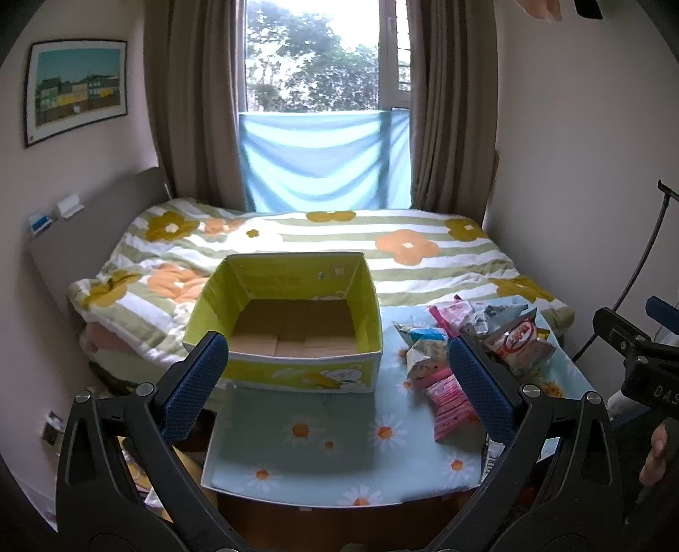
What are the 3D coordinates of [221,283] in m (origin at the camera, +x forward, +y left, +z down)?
(0.502, 0.247, 0.047)

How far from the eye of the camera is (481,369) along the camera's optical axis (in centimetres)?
8.3

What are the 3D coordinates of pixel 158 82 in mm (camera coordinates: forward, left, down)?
(1014, 1115, -1098)

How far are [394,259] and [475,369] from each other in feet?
3.301

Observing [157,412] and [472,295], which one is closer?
[157,412]

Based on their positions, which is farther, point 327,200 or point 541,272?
point 327,200

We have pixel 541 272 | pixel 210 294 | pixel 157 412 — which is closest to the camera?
pixel 157 412

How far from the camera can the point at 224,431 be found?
0.324m

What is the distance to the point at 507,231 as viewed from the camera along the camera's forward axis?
1.248m

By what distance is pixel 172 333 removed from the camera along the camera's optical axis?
70.1 cm

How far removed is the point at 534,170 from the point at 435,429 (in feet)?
4.050

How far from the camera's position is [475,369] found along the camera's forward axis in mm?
86

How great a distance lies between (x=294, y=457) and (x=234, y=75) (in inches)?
66.90

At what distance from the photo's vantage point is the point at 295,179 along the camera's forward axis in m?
1.639

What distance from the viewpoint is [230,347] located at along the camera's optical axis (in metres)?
0.470

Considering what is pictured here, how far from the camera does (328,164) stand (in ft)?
5.241

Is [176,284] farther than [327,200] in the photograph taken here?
No

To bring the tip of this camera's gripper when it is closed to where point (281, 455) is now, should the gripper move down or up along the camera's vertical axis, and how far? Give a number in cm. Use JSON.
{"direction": "down", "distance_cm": 25.2}

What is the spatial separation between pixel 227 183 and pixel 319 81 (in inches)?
34.56

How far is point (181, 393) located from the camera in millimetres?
68

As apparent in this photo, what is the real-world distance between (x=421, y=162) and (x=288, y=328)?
4.218 feet

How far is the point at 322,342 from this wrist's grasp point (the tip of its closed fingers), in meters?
0.379

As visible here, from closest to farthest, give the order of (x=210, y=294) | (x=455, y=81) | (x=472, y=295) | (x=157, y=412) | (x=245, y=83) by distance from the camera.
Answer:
(x=157, y=412)
(x=210, y=294)
(x=472, y=295)
(x=455, y=81)
(x=245, y=83)

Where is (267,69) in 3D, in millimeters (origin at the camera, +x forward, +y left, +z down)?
(1280, 460, -1211)

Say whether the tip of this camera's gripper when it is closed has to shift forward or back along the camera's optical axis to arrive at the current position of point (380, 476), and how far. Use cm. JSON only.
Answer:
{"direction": "forward", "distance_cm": 14.1}

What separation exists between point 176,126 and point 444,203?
1.763 m

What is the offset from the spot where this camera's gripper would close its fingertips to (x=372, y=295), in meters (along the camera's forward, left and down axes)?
(0.306, -0.054, 0.023)
